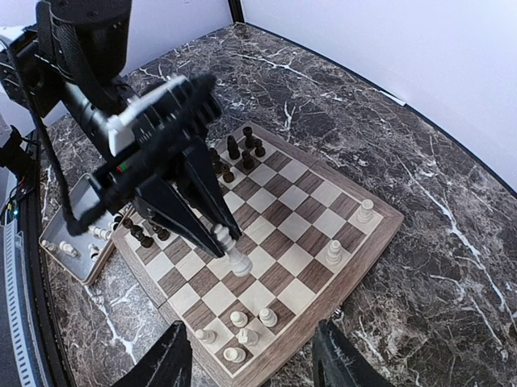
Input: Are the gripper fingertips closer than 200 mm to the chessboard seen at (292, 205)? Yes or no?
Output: No
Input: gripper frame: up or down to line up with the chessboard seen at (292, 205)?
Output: Down
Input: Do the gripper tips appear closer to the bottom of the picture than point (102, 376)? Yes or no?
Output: No
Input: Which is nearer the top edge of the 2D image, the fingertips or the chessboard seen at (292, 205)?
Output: The chessboard seen at (292, 205)
